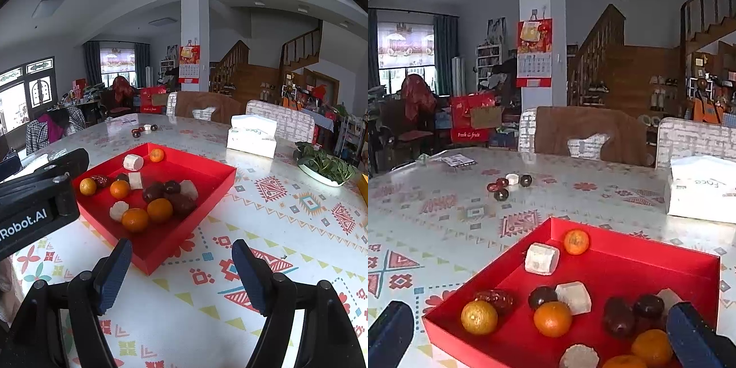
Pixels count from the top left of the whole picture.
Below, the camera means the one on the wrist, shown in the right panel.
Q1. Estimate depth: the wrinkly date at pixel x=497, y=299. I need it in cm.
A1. Roughly 26.8 cm from the viewpoint.

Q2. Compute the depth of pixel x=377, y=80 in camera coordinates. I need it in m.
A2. Somewhere near 4.932 m.

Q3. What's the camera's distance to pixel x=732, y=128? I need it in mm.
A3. Estimated at 894 mm.

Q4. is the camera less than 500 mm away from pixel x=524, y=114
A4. No.

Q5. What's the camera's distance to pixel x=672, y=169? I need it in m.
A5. The camera is 0.504 m from pixel x=672, y=169.

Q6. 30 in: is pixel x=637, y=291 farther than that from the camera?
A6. No.

